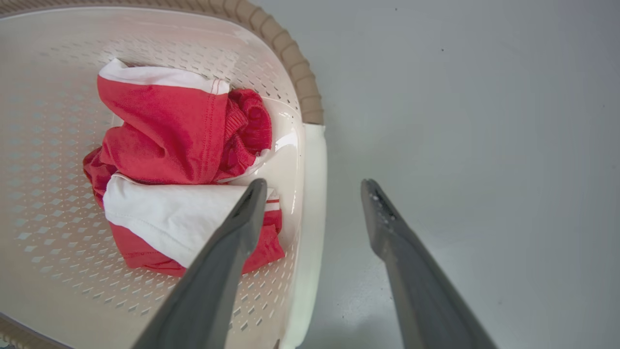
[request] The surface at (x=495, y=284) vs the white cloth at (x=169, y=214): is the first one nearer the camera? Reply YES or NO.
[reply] NO
